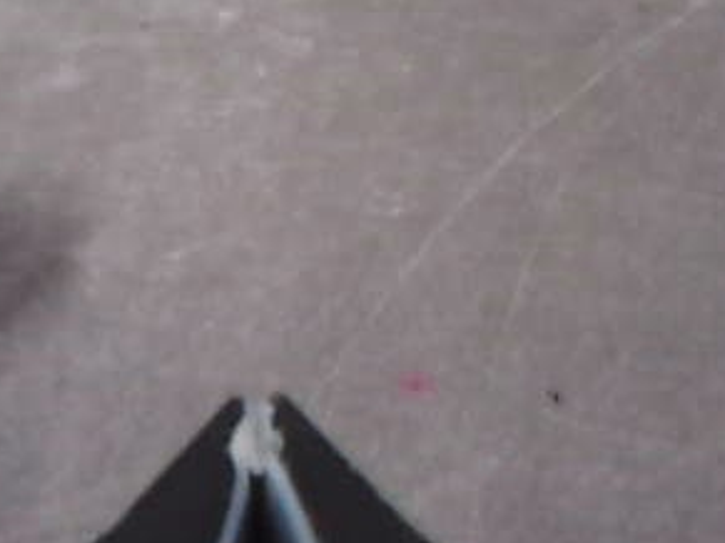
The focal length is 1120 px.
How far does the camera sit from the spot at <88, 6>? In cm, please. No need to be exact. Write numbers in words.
Fifty-three centimetres
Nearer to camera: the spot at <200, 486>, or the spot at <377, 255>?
The spot at <200, 486>
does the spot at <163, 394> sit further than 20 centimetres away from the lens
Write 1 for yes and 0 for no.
1
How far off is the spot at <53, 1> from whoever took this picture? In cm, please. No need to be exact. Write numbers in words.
Fifty-three centimetres
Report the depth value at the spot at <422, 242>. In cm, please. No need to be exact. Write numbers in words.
Thirty-six centimetres
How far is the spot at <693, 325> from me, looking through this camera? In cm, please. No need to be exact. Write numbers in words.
Thirty-three centimetres
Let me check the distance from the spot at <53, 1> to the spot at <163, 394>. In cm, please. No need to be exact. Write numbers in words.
Twenty-nine centimetres
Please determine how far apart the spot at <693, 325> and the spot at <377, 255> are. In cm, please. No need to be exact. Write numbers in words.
Ten centimetres
